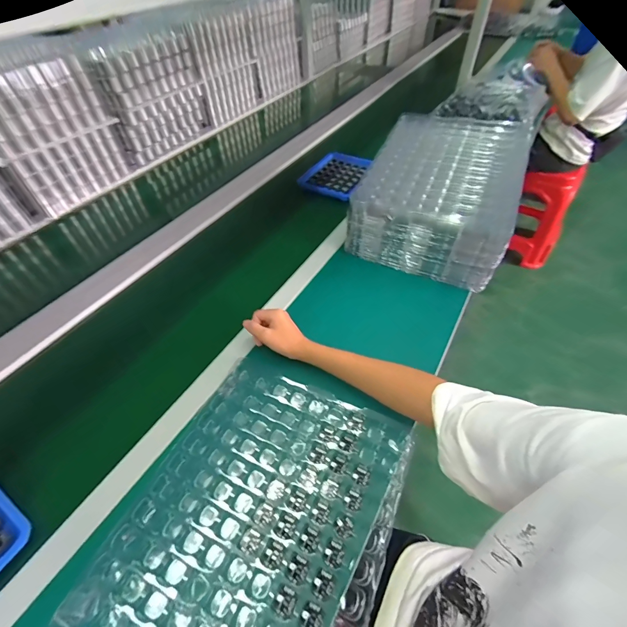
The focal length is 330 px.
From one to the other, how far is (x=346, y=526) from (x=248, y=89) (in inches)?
57.49

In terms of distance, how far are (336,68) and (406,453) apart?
1.835 meters

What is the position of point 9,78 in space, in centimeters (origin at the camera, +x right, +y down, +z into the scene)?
(-65.6, -50.7, 70.6)

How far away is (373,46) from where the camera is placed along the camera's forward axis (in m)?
1.911

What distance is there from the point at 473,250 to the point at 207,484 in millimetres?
581

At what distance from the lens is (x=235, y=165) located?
137.3 centimetres

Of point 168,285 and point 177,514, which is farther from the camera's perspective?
point 168,285

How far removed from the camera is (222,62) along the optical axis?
1.134m

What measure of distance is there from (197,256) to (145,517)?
50.2cm

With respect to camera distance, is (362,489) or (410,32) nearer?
(362,489)

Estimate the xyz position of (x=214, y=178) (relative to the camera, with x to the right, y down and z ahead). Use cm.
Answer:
(-39.1, -53.3, 129.1)

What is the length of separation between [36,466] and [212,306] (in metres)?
0.439

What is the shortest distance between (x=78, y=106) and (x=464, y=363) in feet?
5.719

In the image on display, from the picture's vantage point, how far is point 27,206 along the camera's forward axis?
2.699 ft

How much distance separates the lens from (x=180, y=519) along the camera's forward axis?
41.8 cm

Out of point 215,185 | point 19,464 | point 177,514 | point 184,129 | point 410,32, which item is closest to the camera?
point 177,514

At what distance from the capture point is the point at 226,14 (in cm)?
107.8

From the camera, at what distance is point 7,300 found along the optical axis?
86.1cm

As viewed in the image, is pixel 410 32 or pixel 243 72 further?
pixel 410 32

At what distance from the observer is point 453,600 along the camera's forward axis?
1.056 ft

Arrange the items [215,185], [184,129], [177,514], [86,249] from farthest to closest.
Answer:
[215,185]
[184,129]
[86,249]
[177,514]

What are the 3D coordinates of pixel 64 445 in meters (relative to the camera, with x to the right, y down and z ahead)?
(-0.487, 0.257, 0.639)

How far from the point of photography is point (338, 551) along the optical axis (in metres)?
0.391
